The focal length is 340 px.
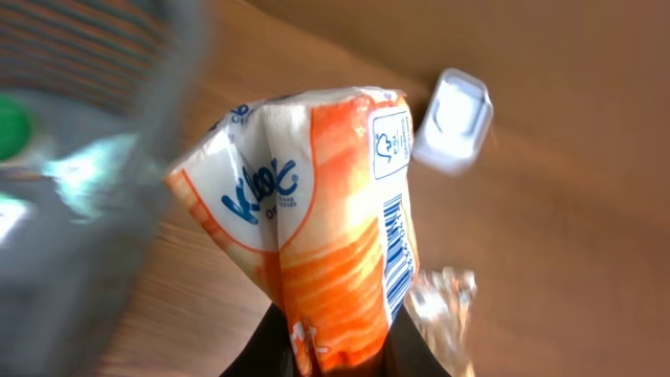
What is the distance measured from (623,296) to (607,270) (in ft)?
0.174

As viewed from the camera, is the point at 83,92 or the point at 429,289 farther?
the point at 429,289

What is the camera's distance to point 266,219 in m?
0.070

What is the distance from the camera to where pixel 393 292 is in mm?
71

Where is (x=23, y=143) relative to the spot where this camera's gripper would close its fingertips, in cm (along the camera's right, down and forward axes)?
(-30.3, -7.8, 23.1)

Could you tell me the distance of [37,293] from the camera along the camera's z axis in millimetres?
358

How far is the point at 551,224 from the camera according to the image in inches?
24.50

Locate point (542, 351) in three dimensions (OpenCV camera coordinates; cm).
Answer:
(33.5, 26.3, 54.7)

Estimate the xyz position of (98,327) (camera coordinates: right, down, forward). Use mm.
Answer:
(-259, 150, 366)

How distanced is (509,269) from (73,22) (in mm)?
759

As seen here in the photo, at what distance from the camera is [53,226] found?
37.6cm

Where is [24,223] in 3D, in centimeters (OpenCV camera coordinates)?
(-34.3, 3.7, 37.0)

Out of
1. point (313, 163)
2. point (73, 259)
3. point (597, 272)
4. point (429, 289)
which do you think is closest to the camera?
point (313, 163)

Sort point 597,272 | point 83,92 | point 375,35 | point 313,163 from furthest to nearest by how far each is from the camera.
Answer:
point 597,272
point 375,35
point 83,92
point 313,163

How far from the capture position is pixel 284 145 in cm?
6.1

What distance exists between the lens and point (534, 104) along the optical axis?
0.596m

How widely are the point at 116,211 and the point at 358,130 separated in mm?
428

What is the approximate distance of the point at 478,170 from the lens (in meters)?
0.610

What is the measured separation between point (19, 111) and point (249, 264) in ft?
1.299

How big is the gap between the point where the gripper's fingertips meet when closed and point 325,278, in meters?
0.038

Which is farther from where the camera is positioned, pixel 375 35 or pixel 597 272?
pixel 597 272

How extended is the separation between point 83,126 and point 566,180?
80.5 centimetres

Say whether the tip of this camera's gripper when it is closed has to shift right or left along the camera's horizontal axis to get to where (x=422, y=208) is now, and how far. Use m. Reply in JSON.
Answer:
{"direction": "right", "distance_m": 0.140}

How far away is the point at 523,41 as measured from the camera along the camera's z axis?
0.492 meters

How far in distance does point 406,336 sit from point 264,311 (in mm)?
415

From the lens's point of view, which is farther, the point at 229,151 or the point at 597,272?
the point at 597,272

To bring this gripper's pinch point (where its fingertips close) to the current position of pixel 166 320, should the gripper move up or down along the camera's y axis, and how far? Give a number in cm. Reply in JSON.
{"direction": "down", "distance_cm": 12.7}
